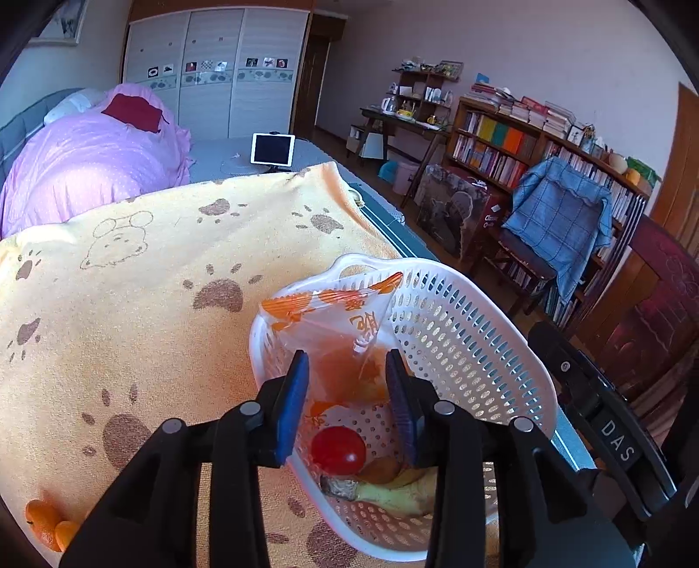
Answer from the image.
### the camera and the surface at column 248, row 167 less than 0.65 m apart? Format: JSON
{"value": false}

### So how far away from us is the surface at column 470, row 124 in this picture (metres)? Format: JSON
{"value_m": 1.75}

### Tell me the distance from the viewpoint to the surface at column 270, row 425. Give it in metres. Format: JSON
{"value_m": 0.07}

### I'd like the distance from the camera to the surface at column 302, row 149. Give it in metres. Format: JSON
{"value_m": 1.81}

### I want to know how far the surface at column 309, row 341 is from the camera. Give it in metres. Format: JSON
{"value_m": 0.13}

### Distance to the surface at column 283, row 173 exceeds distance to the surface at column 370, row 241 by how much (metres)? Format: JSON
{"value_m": 0.06}

